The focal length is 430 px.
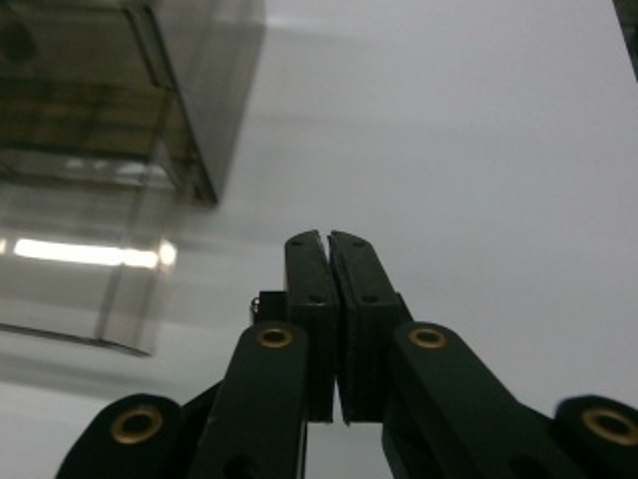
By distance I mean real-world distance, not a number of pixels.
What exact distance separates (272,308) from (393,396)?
2.9cm

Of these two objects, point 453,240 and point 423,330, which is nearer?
point 423,330

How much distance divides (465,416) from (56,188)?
0.220 meters

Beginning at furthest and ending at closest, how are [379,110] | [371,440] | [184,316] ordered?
[379,110], [184,316], [371,440]

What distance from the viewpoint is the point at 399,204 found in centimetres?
20.7

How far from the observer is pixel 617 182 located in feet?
0.701

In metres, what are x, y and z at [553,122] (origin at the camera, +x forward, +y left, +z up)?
(0.230, -0.119, 0.060)

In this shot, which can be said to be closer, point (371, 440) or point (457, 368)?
point (457, 368)

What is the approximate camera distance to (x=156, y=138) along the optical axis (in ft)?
0.548

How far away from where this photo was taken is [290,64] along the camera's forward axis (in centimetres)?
24.8

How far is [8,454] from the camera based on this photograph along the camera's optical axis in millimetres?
155

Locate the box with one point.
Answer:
(32, 90)

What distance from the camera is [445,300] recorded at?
18.6 centimetres

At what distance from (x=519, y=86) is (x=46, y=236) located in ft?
0.835

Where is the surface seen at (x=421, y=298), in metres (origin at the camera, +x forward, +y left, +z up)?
(0.186, -0.043, -0.025)

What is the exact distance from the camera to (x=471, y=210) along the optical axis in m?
0.206

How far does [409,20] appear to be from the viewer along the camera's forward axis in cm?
26.5

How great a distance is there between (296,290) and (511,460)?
0.046 m
